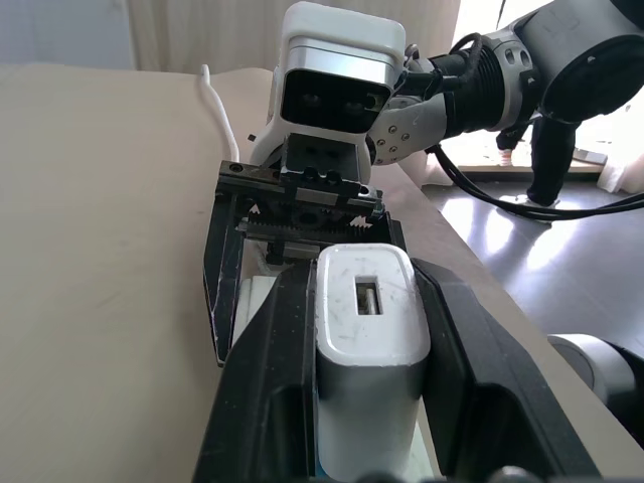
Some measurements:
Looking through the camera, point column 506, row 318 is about 21.4 cm away.
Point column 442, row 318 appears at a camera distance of 7.2 cm.
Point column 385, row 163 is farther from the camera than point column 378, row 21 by 15.3 cm.
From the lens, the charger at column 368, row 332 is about 7.8 cm away.
